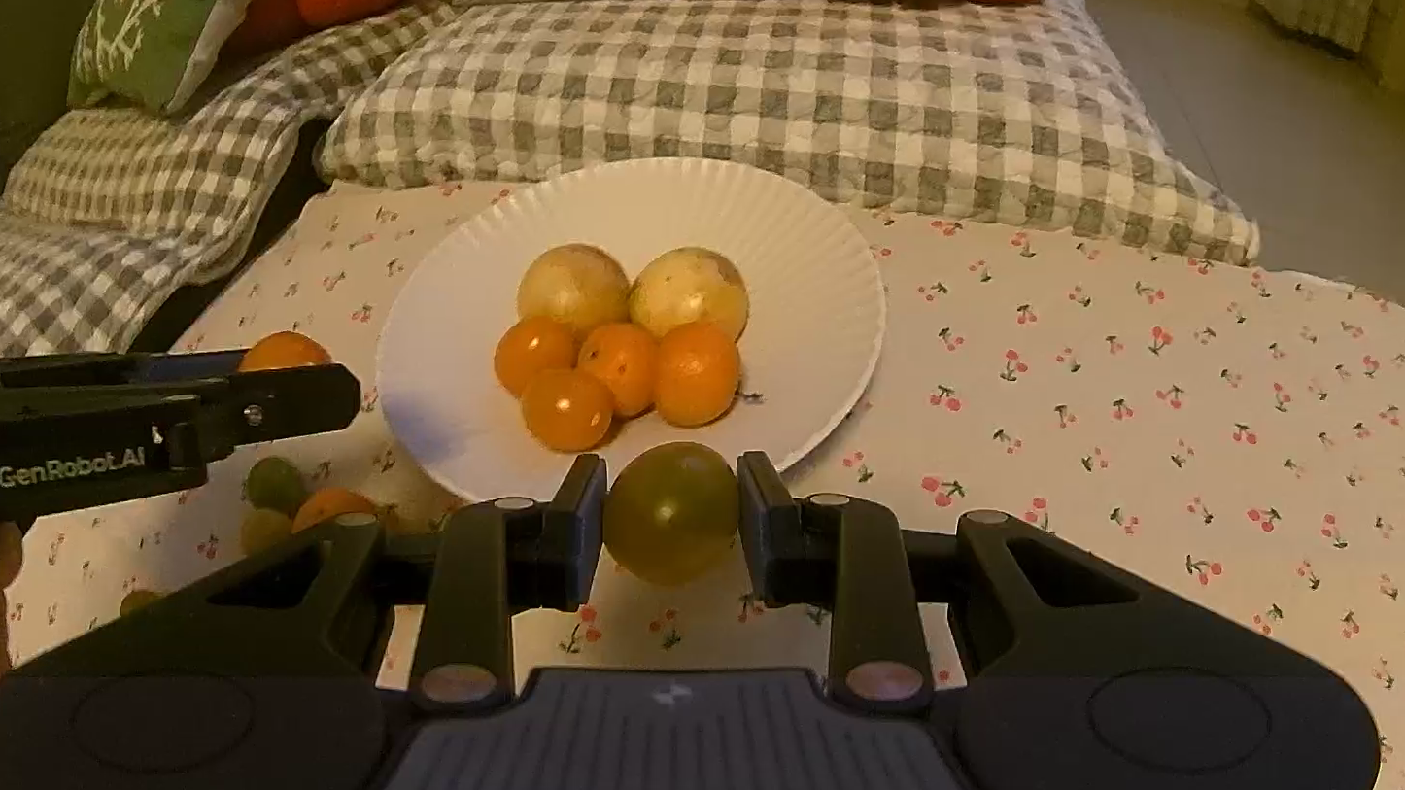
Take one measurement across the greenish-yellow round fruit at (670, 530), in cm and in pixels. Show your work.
Actual size ≈ 2.8 cm
Endpoints: (670, 443), (670, 587)
Size in the image = 587 − 443 = 144 px
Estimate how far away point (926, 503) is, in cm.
26.0
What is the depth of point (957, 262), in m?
0.349
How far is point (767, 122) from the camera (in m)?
0.394
